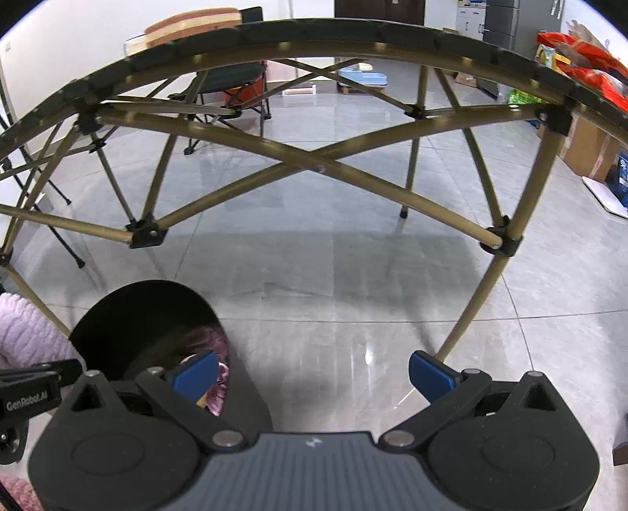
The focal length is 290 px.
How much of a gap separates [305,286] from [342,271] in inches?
3.55

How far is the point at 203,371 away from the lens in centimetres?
10.8

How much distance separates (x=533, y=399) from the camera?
0.07 meters

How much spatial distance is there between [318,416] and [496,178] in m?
1.04

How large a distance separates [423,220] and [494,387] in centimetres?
74.0

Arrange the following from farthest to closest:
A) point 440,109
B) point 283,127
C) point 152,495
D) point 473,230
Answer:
point 283,127, point 440,109, point 473,230, point 152,495

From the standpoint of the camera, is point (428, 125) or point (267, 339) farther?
point (267, 339)

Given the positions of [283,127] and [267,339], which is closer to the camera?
[267,339]

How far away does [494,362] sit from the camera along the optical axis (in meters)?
0.49

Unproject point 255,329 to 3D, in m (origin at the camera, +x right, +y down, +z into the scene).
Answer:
(-0.119, 0.087, 0.558)

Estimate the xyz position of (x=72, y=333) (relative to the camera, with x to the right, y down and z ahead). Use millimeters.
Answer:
(-274, 55, 239)

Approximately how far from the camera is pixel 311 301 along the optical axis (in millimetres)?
596

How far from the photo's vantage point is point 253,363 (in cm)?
51.5

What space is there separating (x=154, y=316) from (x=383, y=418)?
38.6 cm

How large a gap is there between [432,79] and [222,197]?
9.588 feet

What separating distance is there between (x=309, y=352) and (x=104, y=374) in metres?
0.35

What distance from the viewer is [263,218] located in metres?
0.76

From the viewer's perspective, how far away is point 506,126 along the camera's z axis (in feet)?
4.42

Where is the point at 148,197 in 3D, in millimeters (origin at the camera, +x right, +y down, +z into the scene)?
(-201, -105, 297)

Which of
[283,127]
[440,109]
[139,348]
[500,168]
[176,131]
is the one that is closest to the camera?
[176,131]

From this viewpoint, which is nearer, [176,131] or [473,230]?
[176,131]

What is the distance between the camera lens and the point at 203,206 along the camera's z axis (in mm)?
258

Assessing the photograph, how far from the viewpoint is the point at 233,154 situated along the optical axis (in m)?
1.01
